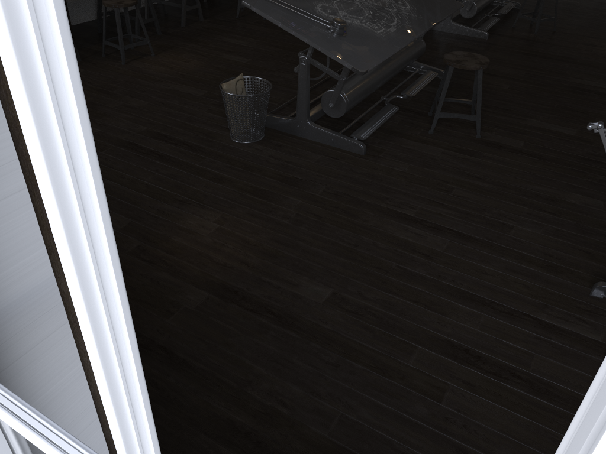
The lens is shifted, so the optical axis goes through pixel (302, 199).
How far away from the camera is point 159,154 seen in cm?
345

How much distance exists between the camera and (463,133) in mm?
3838

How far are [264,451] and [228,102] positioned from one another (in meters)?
2.35

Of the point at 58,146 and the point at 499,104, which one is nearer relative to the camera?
the point at 58,146

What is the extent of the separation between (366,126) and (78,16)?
399 cm

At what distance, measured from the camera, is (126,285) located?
241 cm

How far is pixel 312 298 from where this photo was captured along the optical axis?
237 centimetres

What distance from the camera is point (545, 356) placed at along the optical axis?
2.13 m

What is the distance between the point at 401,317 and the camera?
2.29 meters

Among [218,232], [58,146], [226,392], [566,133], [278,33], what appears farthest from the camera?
[278,33]

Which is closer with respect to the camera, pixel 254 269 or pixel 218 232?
pixel 254 269

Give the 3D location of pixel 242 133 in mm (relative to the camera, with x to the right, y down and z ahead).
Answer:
(-413, -448, 3567)

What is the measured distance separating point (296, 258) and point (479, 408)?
1073 millimetres

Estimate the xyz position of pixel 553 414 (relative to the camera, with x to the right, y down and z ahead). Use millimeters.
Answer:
(910, 784, 1907)

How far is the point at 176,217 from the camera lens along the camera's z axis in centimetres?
287

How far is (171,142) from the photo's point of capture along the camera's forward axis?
3.60 m

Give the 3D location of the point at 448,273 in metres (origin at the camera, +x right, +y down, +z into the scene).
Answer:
(0.71, 0.36, 2.54)

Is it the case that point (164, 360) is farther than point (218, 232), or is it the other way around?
point (218, 232)

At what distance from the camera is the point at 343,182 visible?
321cm

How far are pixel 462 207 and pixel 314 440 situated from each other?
5.56 ft

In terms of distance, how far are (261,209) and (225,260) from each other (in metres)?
0.47

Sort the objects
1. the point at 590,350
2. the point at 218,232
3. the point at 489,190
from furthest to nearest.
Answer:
the point at 489,190 → the point at 218,232 → the point at 590,350

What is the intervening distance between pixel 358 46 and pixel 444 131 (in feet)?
3.33
